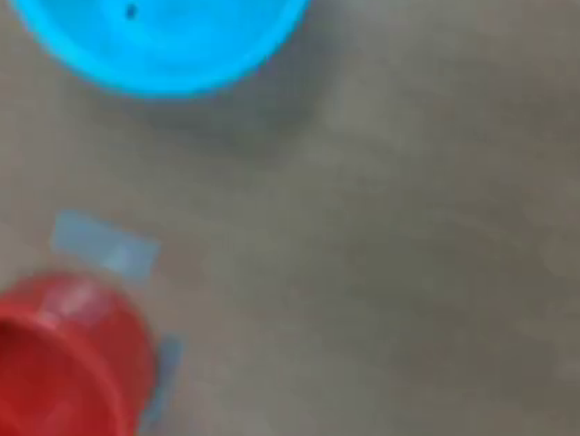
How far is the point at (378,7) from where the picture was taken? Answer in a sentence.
The picture puts the point at (378,7) at a depth of 32 cm.

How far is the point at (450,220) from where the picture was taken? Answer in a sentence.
The picture puts the point at (450,220) at a depth of 34 cm.

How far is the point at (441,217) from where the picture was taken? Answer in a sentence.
The picture puts the point at (441,217) at a depth of 34 cm.

